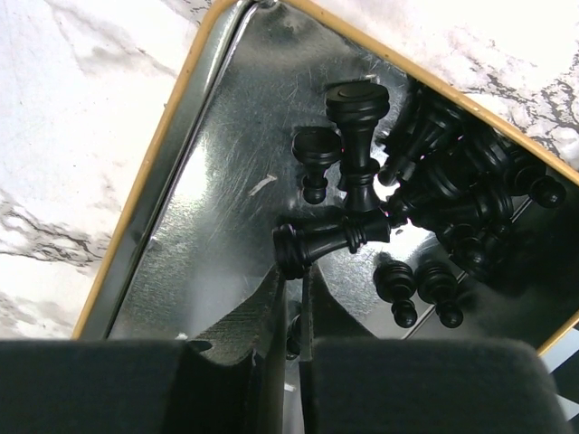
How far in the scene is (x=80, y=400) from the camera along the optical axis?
32 millimetres

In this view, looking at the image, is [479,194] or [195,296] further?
[195,296]

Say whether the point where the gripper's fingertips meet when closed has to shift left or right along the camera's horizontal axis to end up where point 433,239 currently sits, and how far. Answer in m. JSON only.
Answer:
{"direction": "right", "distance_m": 0.052}

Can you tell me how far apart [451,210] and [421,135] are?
0.028 m

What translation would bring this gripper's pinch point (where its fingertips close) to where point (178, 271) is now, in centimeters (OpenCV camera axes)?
(-4.5, 0.0, 0.4)

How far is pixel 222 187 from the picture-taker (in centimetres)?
13.6

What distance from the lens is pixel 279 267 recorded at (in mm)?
133

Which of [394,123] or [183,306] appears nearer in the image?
[394,123]

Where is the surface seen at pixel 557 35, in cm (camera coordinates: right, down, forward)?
(8.0, -5.4, 11.1)

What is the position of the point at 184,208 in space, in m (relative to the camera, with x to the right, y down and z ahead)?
(-0.037, -0.003, 0.140)

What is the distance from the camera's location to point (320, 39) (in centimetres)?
11.2

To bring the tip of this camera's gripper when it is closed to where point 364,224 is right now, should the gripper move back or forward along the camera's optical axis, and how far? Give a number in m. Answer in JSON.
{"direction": "back", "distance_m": 0.023}

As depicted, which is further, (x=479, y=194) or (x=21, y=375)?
(x=479, y=194)

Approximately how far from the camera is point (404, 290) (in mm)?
144

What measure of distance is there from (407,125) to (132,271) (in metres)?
0.114

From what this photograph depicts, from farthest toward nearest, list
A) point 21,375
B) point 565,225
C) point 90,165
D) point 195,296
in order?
point 195,296
point 90,165
point 565,225
point 21,375

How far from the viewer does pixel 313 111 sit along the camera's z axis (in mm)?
123

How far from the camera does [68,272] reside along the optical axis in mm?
159

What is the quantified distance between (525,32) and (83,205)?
0.511ft

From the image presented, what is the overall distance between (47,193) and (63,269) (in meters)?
0.033

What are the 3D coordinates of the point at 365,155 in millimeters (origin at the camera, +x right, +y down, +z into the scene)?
(23, -18, 115)

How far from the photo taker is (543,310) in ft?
0.359

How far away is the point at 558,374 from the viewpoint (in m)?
0.156

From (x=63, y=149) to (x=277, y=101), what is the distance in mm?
74

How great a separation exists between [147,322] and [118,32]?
4.31 inches

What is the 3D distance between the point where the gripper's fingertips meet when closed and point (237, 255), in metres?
0.023

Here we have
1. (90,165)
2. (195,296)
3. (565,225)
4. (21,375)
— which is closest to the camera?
(21,375)
